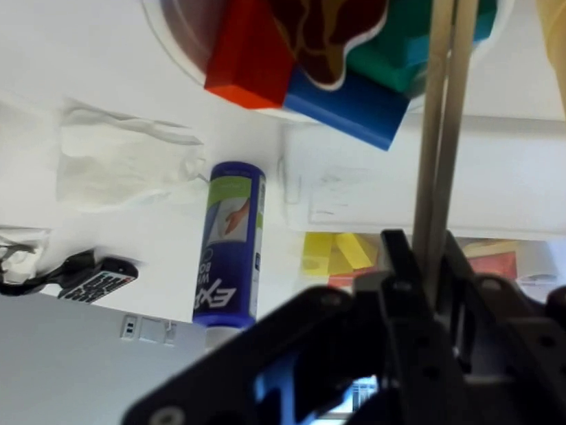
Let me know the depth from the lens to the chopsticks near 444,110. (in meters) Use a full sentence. Measured from the camera, the chopsticks near 444,110 are 0.130m away.
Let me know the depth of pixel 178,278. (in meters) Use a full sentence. The camera's distance to pixel 178,278 comes out to 0.774m.
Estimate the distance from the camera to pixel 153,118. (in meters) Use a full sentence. Pixel 153,118 sits 0.380m from the camera.
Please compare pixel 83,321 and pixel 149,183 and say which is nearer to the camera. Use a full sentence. The nearer to the camera, of pixel 83,321 and pixel 149,183, is pixel 149,183.
